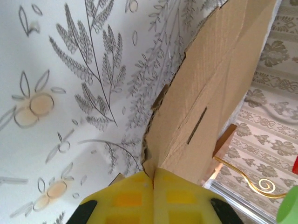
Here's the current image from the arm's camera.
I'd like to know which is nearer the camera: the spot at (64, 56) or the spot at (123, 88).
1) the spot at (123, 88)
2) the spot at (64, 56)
2) the spot at (64, 56)
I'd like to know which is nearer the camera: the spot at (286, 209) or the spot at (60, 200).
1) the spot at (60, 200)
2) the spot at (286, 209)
1) the spot at (60, 200)
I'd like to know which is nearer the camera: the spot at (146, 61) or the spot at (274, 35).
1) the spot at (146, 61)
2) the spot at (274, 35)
1) the spot at (146, 61)
